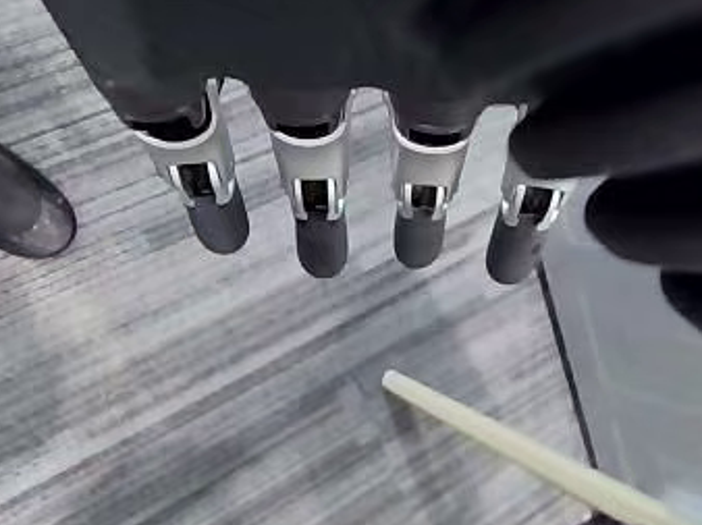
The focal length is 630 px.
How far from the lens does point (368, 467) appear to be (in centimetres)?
67.3

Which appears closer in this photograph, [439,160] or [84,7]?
[84,7]

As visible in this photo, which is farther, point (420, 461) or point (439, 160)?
point (420, 461)

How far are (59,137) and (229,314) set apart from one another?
19.2 centimetres

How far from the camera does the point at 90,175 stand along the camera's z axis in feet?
1.849

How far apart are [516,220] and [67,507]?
568 millimetres

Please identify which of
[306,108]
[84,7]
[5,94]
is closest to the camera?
[84,7]

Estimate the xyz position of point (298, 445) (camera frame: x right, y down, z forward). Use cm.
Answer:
(-5.4, 18.9, 64.4)

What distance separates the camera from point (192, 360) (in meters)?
0.603

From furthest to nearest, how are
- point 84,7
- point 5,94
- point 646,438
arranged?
1. point 646,438
2. point 5,94
3. point 84,7

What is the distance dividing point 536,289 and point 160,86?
69.3cm

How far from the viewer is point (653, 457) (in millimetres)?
758

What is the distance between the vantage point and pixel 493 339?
28.17 inches

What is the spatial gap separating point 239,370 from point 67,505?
184mm

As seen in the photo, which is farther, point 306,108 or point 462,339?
point 462,339

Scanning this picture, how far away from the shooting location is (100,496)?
0.581 meters

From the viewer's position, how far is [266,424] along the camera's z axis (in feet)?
2.076

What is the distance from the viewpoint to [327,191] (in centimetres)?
15.1

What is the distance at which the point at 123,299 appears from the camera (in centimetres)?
57.8

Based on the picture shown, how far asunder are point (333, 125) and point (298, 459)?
1.860 feet

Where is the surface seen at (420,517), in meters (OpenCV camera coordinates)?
(0.079, 0.298, 0.698)

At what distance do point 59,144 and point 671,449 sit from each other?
0.726 meters

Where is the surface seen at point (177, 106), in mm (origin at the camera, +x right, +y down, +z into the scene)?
(-25, -22, 101)
